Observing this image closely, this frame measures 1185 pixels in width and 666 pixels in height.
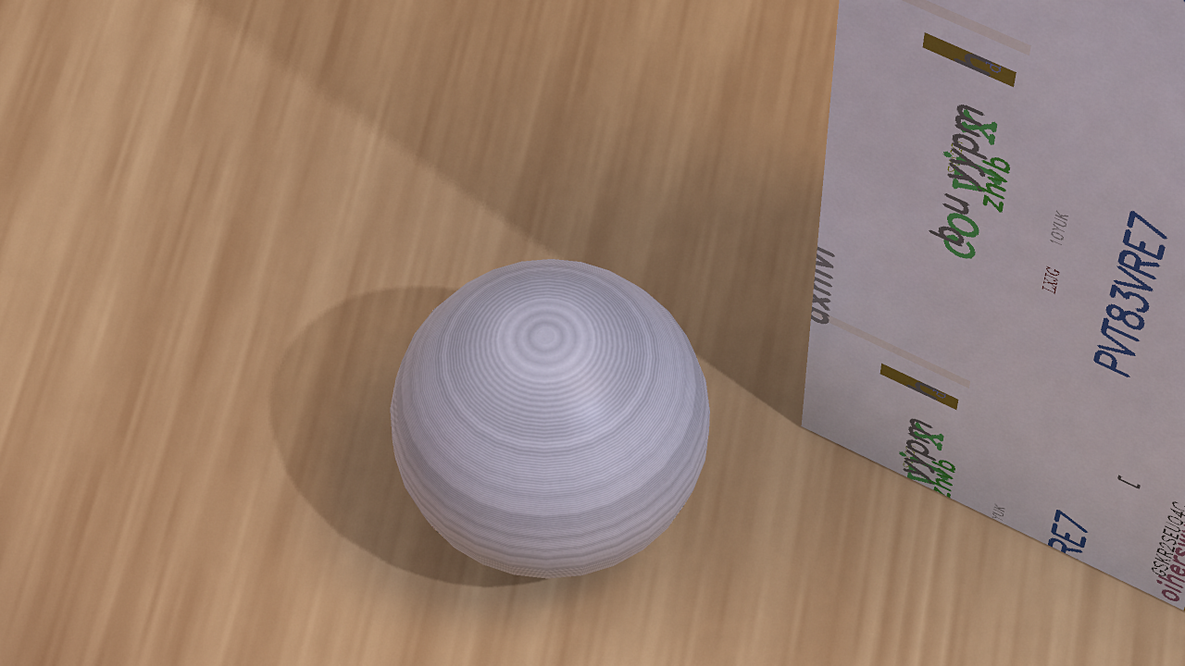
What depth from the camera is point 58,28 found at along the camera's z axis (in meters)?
0.62

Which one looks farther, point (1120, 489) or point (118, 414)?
point (118, 414)

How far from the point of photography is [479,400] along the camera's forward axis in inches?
20.19

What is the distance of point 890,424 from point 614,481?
0.06 meters

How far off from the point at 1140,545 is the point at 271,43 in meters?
0.21

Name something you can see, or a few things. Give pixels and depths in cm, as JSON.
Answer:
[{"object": "ball", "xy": [550, 419], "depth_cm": 51.0}]

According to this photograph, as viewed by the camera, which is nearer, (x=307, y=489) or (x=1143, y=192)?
(x=1143, y=192)

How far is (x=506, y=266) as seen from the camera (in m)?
0.54

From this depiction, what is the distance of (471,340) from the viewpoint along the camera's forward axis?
51.7 cm

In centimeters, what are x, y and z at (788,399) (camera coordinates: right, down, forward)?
(3.7, 1.3, 57.3)

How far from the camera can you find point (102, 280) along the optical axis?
0.59 meters

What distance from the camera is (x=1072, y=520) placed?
54.3cm

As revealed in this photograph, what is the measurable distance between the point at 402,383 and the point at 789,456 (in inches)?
3.18

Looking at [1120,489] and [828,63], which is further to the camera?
[828,63]

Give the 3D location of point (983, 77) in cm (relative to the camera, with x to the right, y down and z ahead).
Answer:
(5.9, -3.8, 45.3)

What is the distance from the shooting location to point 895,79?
46.5 cm

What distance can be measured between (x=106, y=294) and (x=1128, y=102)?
22.8 cm

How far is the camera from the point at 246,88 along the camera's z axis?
612mm
